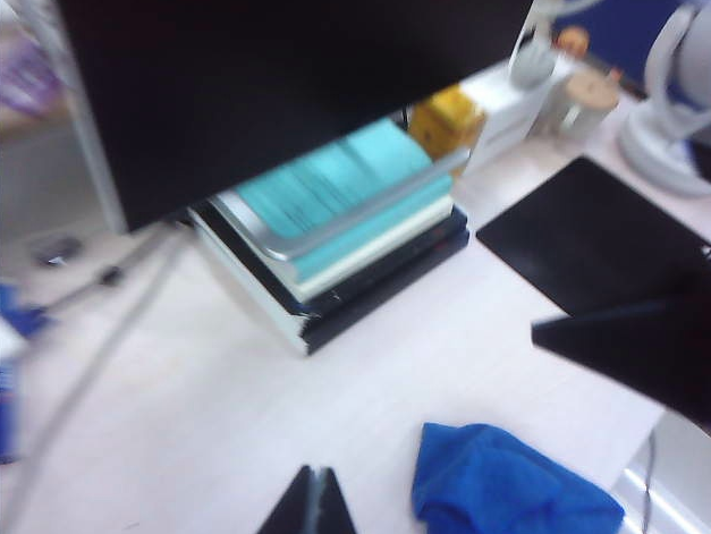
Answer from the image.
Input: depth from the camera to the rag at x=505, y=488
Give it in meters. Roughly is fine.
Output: 0.48 m
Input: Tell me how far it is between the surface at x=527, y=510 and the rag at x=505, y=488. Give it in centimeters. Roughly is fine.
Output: 4 cm
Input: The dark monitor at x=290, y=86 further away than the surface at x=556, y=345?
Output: Yes
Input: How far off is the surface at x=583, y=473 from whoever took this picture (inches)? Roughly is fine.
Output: 22 in
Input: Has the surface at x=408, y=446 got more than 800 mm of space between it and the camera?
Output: No
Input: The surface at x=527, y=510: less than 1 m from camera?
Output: Yes
